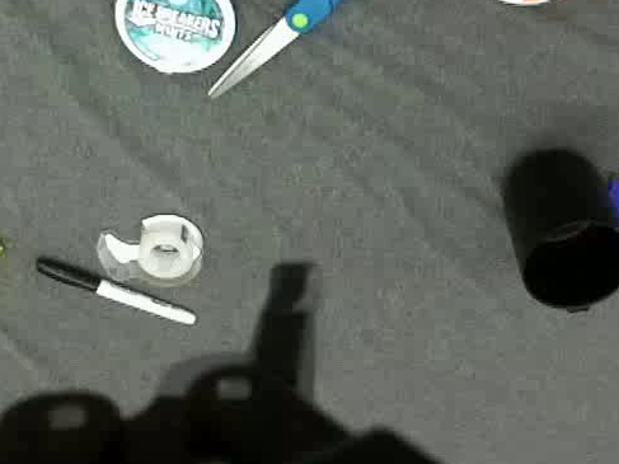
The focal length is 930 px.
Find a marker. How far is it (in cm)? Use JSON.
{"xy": [116, 289], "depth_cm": 77.7}
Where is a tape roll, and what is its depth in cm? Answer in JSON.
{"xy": [167, 248], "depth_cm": 75.7}
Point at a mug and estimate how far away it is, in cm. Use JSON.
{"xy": [562, 215], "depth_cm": 65.9}
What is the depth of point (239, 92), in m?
0.681
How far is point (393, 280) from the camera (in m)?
0.804
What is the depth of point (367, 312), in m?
0.825
